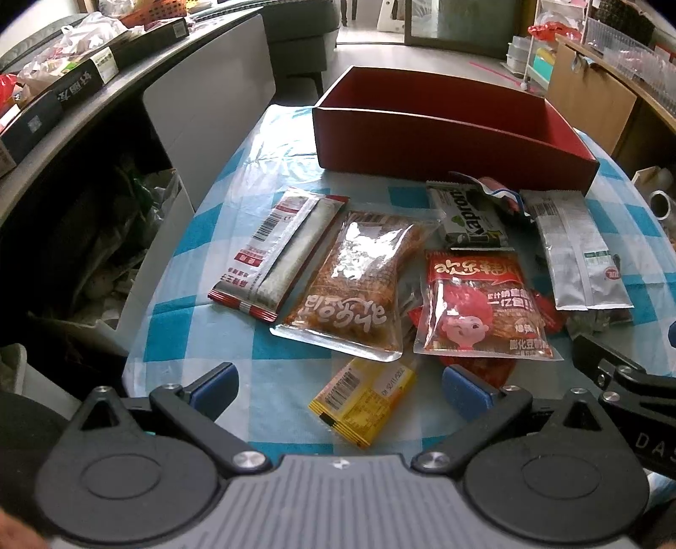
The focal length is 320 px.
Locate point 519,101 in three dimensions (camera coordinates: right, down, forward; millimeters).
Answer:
(251, -268, 327)

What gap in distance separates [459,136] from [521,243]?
0.366ft

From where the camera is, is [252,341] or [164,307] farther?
[164,307]

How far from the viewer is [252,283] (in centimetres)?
22.8

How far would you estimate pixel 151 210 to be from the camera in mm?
356

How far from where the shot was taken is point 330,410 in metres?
0.181

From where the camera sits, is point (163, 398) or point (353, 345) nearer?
point (163, 398)

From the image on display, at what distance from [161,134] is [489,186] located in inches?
16.30

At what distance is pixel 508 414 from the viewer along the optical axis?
0.074m

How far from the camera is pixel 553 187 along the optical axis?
0.253 m

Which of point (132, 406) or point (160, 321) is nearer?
point (132, 406)

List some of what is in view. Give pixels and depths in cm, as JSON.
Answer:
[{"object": "counter", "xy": [203, 312], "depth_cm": 23.2}, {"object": "yellow packet", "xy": [363, 394], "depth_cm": 18.6}, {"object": "red box", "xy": [448, 139], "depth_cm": 24.9}]

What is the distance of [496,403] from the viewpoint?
87mm

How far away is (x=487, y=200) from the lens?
25.5 centimetres

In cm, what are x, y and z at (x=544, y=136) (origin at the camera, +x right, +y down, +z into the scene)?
(27.9, -21.4, 32.3)

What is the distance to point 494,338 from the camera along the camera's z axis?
16.3cm

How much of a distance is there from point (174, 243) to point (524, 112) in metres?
0.539

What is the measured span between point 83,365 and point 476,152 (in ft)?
1.716
